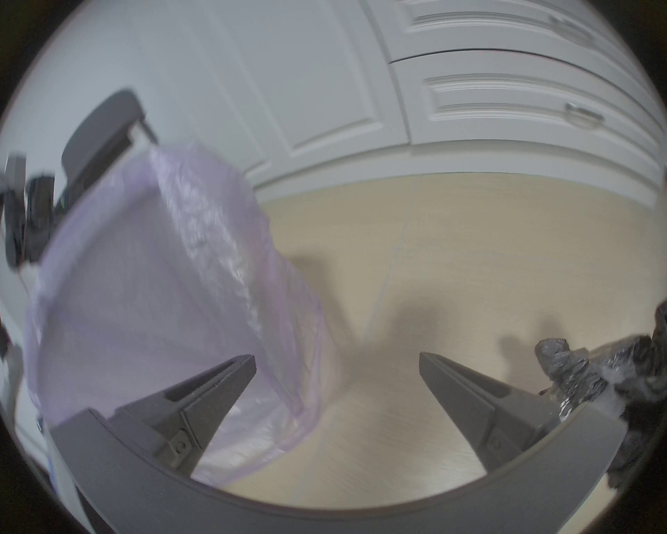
depth at pixel (484, 282) (centimeters): 18.4
pixel (387, 148) depth estimate (centimeters): 37.7
Euclidean pixel (352, 169)–pixel (381, 300) (centimeters): 39.5
camera depth of pixel (352, 169) (centimeters): 46.7
nearest pick (pixel (471, 274), pixel (392, 383)): pixel (392, 383)
